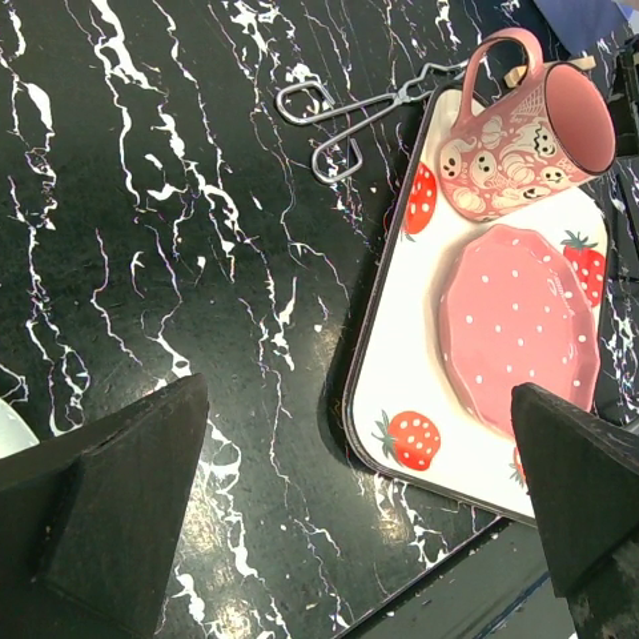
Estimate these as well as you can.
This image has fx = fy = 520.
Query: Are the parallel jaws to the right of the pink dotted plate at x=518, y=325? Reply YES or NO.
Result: NO
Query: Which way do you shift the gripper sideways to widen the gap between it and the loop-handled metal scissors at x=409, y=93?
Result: left
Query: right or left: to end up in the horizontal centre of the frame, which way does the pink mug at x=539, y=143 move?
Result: left
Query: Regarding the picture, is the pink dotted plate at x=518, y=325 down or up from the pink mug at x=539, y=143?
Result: down
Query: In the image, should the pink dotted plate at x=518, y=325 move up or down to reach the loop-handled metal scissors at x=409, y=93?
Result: up
